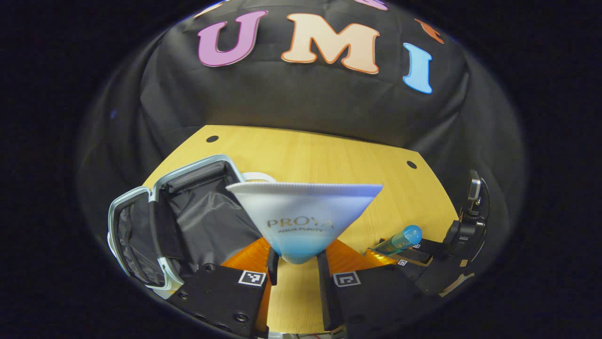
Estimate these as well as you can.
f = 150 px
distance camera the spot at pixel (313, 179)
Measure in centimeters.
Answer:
42.0 cm
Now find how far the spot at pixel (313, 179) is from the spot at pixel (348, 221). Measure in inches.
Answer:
13.8 in
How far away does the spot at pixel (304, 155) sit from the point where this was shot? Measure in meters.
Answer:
0.502 m
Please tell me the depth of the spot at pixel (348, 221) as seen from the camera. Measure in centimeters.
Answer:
7.0 cm
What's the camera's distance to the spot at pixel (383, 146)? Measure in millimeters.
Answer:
622 mm
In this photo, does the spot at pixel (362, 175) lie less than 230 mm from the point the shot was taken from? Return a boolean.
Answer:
false
